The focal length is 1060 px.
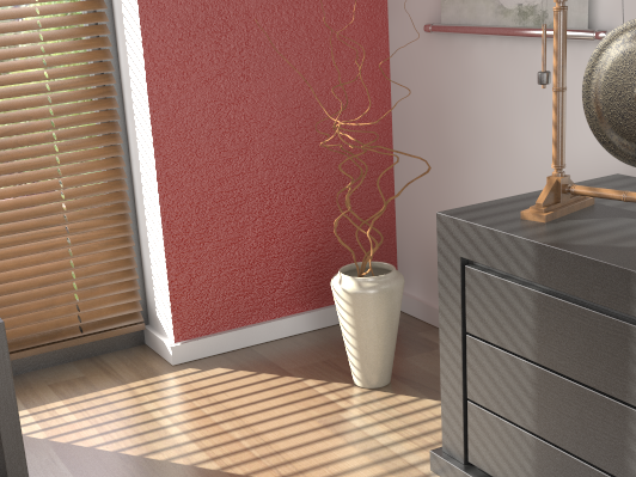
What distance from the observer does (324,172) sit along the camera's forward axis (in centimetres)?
328

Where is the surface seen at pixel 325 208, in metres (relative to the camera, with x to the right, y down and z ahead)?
(0.02, -0.09, 3.31)

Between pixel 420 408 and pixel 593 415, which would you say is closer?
pixel 593 415

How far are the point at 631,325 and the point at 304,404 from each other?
3.84 ft

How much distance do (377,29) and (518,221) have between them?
1297mm

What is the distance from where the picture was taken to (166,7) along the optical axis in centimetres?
292

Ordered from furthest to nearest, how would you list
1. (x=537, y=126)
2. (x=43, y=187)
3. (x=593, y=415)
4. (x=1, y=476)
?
(x=43, y=187), (x=537, y=126), (x=1, y=476), (x=593, y=415)

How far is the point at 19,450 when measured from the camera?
2.38 m

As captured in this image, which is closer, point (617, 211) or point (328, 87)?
point (617, 211)

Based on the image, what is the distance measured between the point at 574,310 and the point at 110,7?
5.66 feet

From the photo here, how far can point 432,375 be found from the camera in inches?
116

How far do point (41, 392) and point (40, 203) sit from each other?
0.55 metres

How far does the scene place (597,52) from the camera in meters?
2.06

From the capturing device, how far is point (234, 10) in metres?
3.03

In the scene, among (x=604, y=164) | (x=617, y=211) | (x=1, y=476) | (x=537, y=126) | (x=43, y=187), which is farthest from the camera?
(x=43, y=187)

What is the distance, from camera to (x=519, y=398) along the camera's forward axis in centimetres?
213

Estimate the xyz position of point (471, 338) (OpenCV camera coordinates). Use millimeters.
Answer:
(317, 210, 2234)

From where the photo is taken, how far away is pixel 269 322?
3275 millimetres

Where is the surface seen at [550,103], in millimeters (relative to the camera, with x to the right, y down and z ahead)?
(577, -335, 2740)

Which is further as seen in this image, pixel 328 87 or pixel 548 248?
pixel 328 87

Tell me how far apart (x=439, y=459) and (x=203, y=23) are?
4.54ft

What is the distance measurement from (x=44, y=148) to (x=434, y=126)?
3.74 feet

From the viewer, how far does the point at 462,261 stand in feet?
7.29
